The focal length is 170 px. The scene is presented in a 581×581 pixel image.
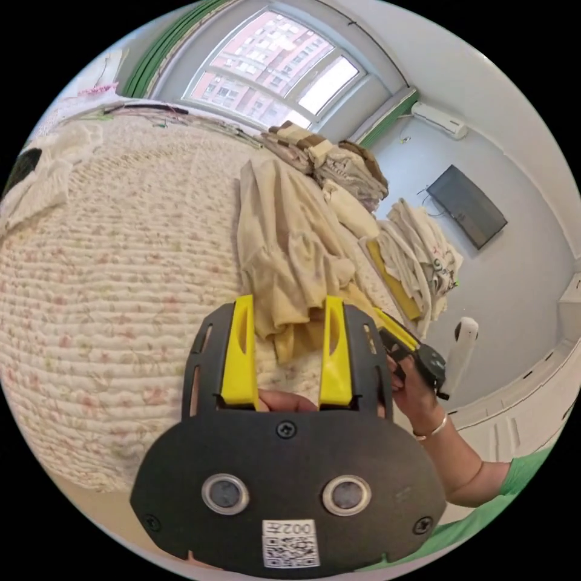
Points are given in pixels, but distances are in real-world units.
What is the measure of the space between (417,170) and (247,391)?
2671 mm

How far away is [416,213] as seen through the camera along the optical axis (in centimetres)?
41.1

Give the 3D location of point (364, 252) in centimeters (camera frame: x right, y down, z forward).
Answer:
(21.9, -13.8, 49.2)

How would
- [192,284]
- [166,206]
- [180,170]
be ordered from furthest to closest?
[180,170], [166,206], [192,284]

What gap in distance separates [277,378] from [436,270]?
46.8 cm

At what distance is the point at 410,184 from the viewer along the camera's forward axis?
158.4cm

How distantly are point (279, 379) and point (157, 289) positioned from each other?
0.127m

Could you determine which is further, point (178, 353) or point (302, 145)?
point (302, 145)

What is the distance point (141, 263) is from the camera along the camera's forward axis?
11.2cm

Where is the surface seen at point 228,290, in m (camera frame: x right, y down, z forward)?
(-0.060, -0.006, 0.154)

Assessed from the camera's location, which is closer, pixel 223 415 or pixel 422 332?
pixel 223 415

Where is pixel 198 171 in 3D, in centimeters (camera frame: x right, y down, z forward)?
(-18.2, -24.0, 24.6)

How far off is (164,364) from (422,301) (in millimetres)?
522

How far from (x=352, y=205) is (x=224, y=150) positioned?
47.4cm

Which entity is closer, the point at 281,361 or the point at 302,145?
the point at 281,361

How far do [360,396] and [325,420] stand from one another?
2.2 cm

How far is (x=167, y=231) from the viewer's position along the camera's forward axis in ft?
0.474

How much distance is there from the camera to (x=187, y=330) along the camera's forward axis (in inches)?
4.41

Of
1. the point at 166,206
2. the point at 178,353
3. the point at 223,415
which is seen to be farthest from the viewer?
the point at 166,206

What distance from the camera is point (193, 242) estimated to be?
0.158 meters

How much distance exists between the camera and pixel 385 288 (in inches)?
16.61

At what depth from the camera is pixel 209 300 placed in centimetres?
13.6

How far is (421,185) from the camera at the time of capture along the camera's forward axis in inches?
58.01
